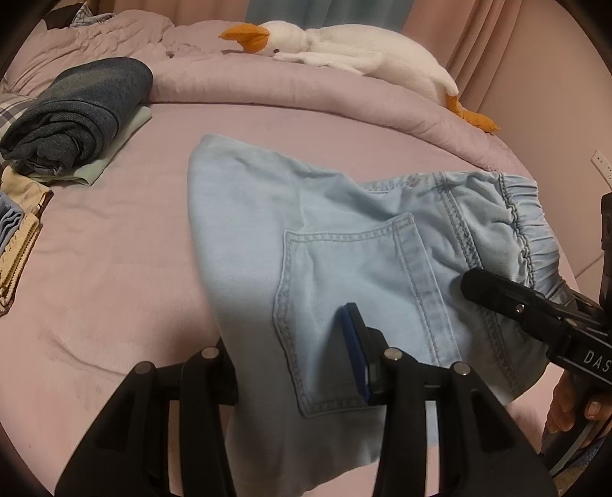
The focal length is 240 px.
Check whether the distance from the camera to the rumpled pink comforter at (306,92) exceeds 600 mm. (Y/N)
N.
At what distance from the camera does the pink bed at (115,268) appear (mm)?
~138 mm.
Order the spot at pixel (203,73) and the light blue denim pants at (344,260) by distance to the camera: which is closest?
The light blue denim pants at (344,260).
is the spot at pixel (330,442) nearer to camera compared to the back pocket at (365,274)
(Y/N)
Y.
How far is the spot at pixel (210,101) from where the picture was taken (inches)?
~12.4 in.
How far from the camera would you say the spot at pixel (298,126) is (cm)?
~32.1 cm.
